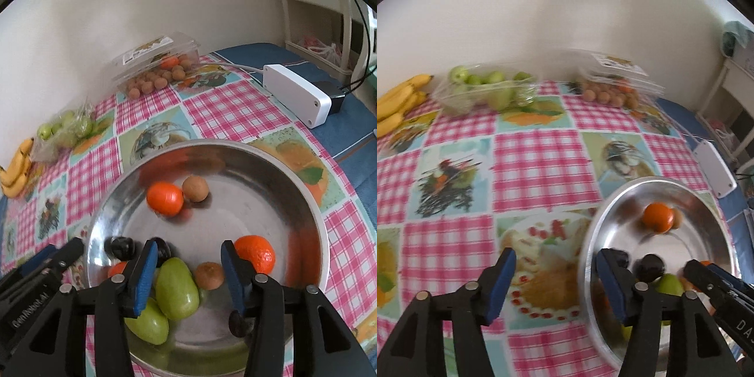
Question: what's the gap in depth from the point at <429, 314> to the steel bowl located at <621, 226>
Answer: About 14.7 centimeters

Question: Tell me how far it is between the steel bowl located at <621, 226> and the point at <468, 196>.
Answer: About 17.7 centimeters

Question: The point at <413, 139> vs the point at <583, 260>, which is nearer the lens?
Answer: The point at <583, 260>

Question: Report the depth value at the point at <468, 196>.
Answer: About 18.4 centimeters

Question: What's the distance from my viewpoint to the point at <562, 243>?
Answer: About 17.4 centimeters

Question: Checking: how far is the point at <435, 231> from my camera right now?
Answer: About 15.4 centimeters

